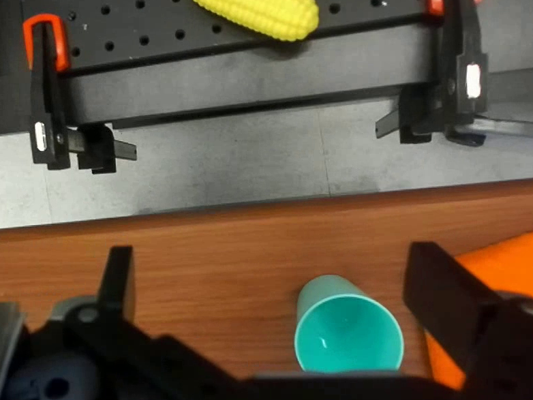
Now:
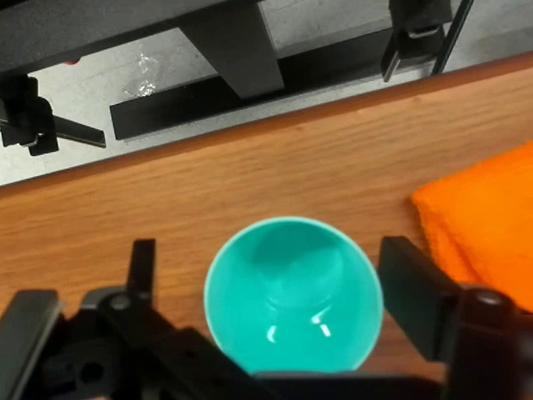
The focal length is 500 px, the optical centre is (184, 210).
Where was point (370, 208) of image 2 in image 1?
[382, 272]
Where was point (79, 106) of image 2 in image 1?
hidden
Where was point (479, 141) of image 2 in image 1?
[459, 237]
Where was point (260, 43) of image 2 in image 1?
hidden
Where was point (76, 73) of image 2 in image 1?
hidden
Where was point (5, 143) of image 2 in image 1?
[80, 167]
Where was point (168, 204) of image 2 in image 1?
[239, 251]
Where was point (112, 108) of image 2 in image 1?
hidden
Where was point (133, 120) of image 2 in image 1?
hidden
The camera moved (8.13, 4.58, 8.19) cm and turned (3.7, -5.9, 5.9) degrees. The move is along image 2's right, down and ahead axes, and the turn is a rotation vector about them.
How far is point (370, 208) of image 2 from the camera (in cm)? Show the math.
In image 1: (382, 272)
Lens distortion: small
With the camera's turn undone = (382, 272) rotated by (-3.7, 5.9, -5.9) degrees = (454, 284)
Disparity in x = 454 − 370 = 84 px
Pixels from centre = 454 − 184 = 270 px
Depth = (focal length × move right − pixels from centre × move ahead) ÷ disparity = (500 × 8.13 − 270 × 8.19) ÷ 84 = (4065 − 2211.3) ÷ 84 = 1853.7 ÷ 84 = 22.1 cm
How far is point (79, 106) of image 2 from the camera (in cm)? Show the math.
In image 1: hidden, so can't triangulate
Estimated depth ≈ 104.1 cm
